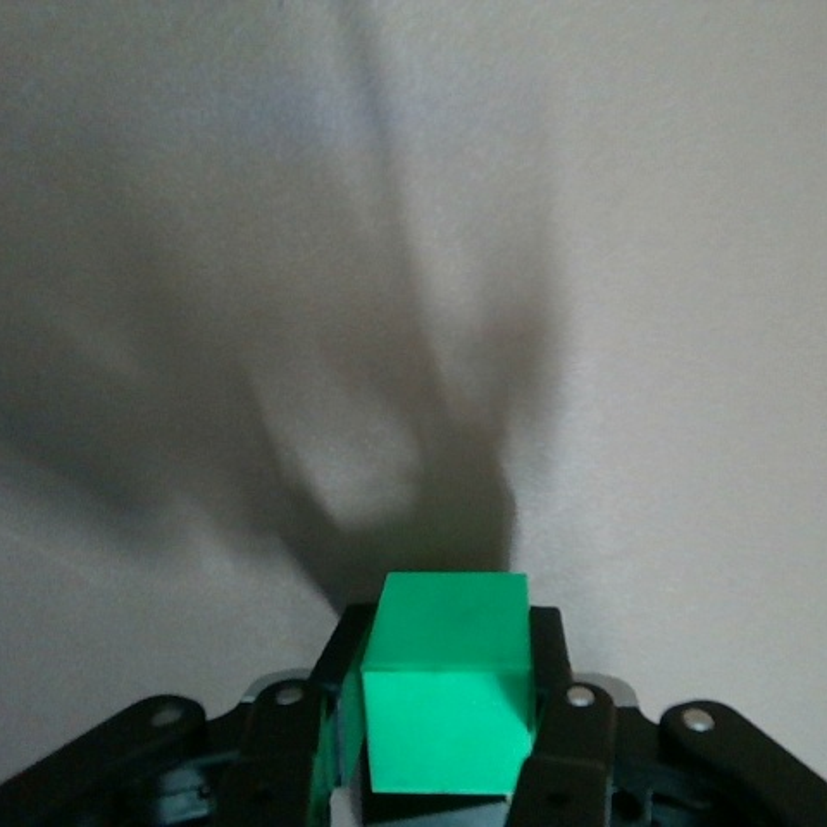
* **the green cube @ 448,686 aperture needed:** 3.2 centimetres.
